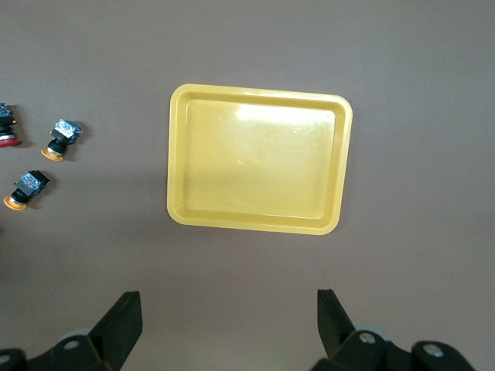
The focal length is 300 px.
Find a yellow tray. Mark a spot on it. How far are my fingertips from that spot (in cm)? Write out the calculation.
Where the fingertips would meet: at (229, 295), depth ≈ 16.4 cm
Yellow tray: at (258, 156), depth ≈ 58.7 cm
Ahead = object depth − fingertip depth = 58.7 − 16.4 = 42.3 cm
Right of the fingertips ≈ 2.9 cm
Down from the fingertips ≈ -11.9 cm
Total distance = √(ahead² + right² + down²) = √(42.3² + 2.9² + (-11.9)²) = 44.0 cm
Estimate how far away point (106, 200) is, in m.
0.607
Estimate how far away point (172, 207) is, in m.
0.578
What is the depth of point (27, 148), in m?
0.593
